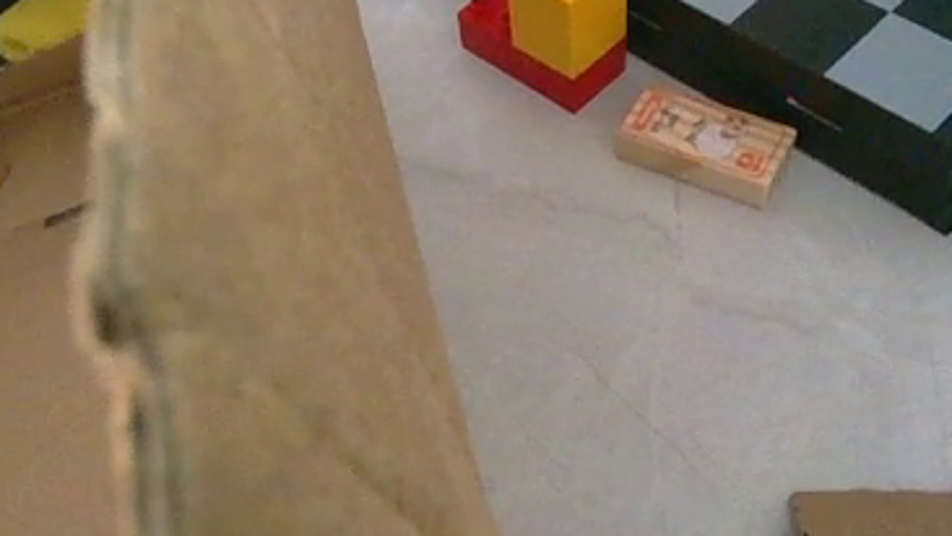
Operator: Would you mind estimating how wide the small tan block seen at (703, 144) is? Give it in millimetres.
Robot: 31
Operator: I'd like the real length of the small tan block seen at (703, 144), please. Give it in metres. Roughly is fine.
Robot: 0.06
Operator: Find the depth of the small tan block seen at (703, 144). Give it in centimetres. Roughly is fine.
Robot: 37
